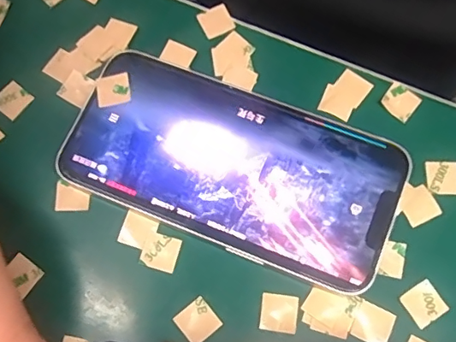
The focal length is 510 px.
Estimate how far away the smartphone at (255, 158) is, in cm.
22.3
